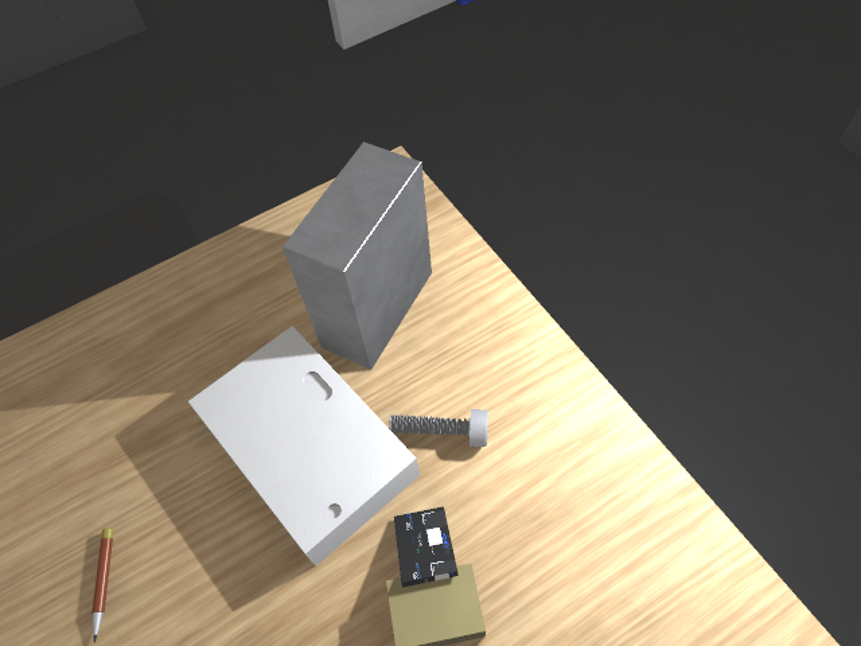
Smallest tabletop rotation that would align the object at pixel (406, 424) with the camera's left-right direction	4°
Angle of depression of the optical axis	58°
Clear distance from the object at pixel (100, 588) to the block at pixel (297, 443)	0.130m
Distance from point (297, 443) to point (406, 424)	0.111m
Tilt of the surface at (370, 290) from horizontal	90°
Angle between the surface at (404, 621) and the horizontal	0°
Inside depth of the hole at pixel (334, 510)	0.005m
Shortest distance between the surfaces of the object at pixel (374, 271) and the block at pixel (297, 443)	0.016m
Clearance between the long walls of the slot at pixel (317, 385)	0.018m
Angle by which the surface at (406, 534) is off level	32°
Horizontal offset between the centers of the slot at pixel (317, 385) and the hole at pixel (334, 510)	0.132m
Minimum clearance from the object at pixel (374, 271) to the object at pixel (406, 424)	0.069m
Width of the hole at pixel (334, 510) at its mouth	0.014m
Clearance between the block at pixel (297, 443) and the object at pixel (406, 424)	0.004m
